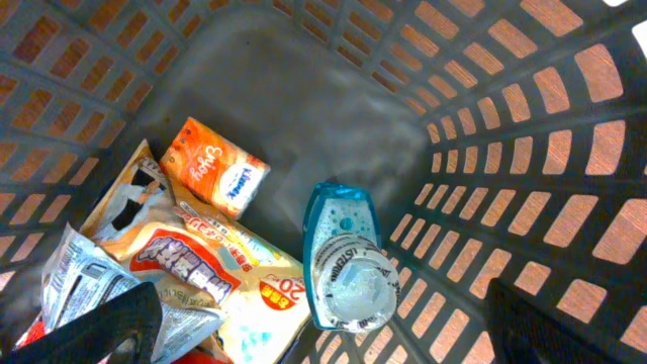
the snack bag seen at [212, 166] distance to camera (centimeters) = 25.8
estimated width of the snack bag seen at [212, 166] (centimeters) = 4.8
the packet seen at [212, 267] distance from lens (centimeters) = 24.6
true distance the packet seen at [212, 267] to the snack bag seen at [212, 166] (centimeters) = 7.7
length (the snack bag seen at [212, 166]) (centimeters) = 7.6
